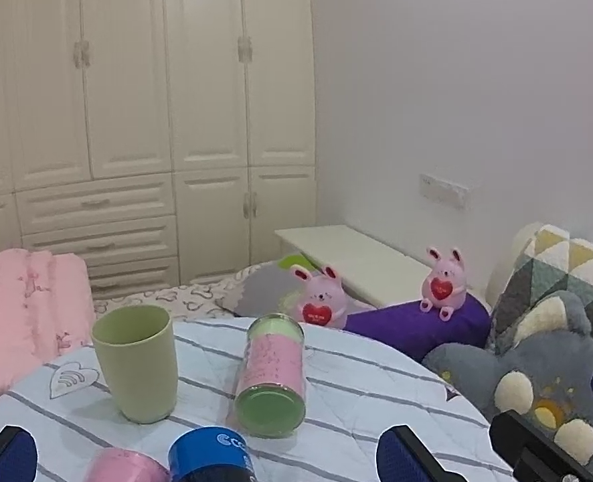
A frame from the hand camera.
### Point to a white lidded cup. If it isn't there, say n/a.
n/a

### Tell me the distance from the camera to the green cup seen at (136, 363). In millimetres, please. If it isn't there, say n/a.
about 324 mm

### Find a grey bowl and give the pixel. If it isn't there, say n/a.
n/a

### Locate a pink-and-green jar with one point. If it isn't there, say n/a.
(272, 377)

### So which is further, the spot at (256, 197) or the grey plush toy? If it isn't there, say n/a.
the spot at (256, 197)

